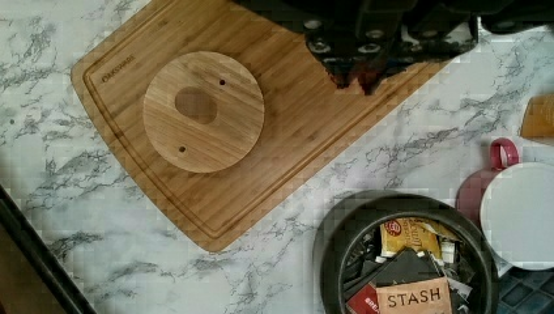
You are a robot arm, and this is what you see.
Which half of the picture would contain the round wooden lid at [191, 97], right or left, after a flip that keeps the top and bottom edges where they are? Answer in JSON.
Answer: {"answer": "right"}
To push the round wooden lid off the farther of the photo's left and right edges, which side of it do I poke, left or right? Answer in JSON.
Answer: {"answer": "left"}
